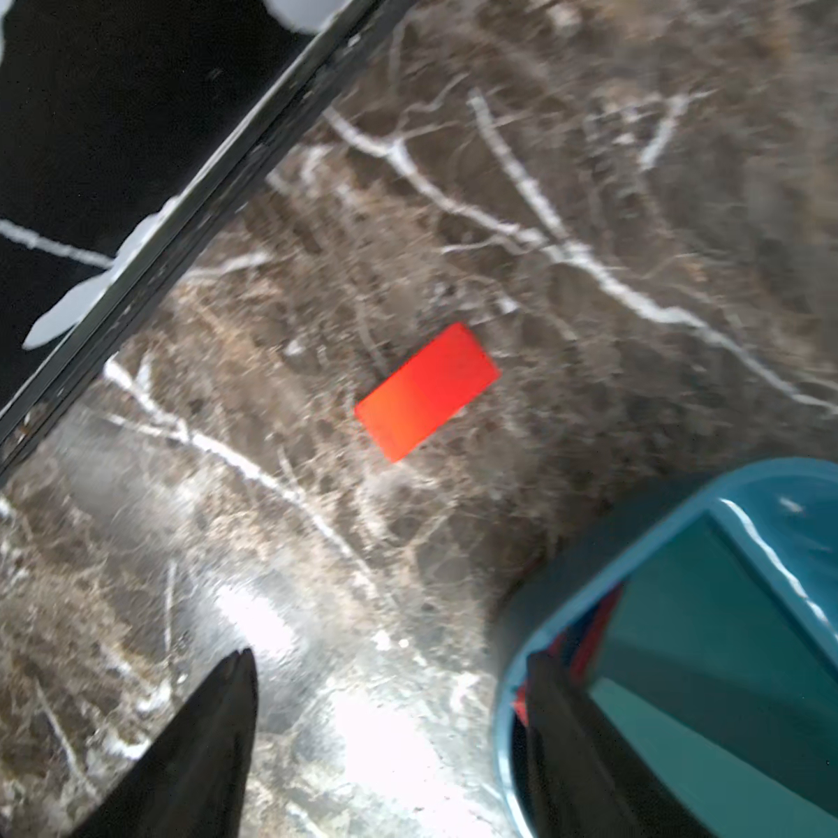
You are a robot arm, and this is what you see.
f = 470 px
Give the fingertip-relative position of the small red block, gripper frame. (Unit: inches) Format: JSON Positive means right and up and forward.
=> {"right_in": 0.8, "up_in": 0.1, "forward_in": 4.7}
